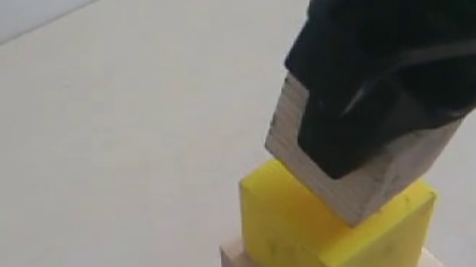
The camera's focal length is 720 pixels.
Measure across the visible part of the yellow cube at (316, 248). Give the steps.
True size ≈ 8.1 cm
Endpoints: (243, 237), (416, 263)
Size in pixels = √((416 − 243)² + (263 − 237)²) = 175 px
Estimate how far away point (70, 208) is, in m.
0.494
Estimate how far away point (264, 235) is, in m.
0.332
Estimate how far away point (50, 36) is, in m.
0.609
